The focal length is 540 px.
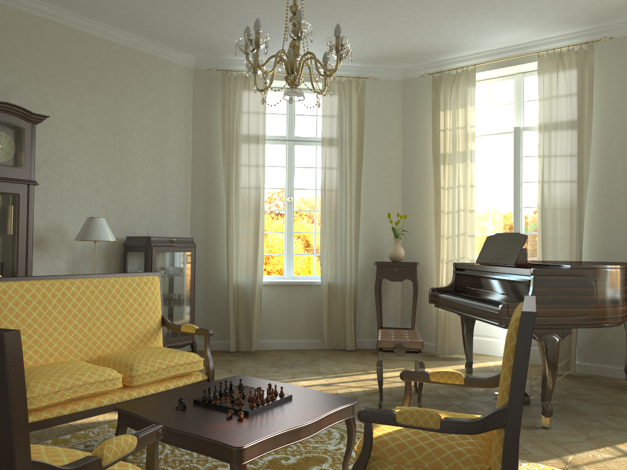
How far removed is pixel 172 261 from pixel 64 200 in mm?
1230

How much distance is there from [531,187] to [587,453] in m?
3.40

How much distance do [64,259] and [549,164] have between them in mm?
5117

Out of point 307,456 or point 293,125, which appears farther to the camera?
point 293,125

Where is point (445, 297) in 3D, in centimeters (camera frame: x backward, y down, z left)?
(-507, 58, -123)

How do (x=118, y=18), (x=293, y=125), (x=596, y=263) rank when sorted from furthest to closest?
1. (x=293, y=125)
2. (x=118, y=18)
3. (x=596, y=263)

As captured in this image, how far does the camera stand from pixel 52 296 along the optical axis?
11.2 ft

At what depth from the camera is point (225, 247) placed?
6762 millimetres

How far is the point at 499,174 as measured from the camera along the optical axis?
21.7 feet

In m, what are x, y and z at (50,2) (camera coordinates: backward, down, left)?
(-5.20, -2.22, 2.52)

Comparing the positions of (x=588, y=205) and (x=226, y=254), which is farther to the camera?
(x=226, y=254)

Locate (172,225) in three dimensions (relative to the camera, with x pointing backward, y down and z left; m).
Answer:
(-6.50, -0.11, 1.68)

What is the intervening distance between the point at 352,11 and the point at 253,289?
10.7 ft

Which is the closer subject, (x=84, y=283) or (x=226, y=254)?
(x=84, y=283)

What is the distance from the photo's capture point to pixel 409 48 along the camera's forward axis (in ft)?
20.5

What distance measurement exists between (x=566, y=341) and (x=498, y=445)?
170 inches

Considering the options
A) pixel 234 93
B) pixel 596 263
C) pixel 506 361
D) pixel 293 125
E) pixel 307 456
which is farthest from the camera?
pixel 293 125

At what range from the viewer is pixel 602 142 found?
565 centimetres

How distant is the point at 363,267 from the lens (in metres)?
6.98

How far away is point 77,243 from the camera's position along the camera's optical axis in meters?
5.55

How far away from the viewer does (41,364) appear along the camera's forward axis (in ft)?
10.9

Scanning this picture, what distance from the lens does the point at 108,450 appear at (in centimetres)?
154

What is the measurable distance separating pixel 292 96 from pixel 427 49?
3693 mm
